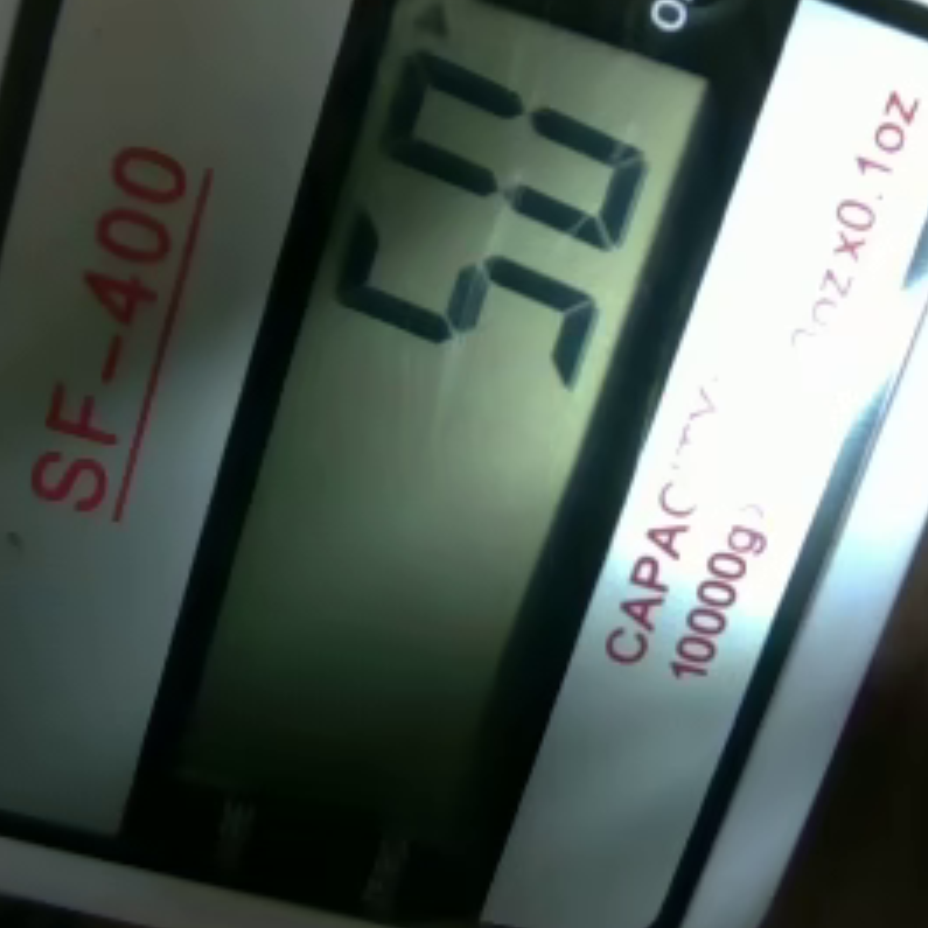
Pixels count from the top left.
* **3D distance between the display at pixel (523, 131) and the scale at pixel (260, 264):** 18 millimetres.
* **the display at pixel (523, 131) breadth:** 19 millimetres.
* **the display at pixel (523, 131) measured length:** 53 millimetres.
